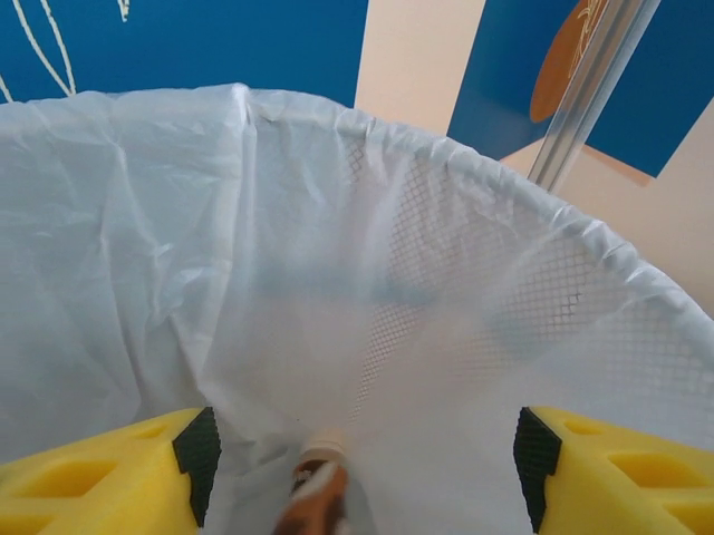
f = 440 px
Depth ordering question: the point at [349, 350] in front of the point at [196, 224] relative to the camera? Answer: nope
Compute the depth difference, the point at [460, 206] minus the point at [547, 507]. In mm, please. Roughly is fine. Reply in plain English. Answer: The additional distance from the camera to the point at [460, 206], beyond the point at [547, 507], is 101 mm.
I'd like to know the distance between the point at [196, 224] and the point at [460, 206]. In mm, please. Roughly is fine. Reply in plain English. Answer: The 3D distance between the point at [196, 224] and the point at [460, 206] comes to 112 mm.
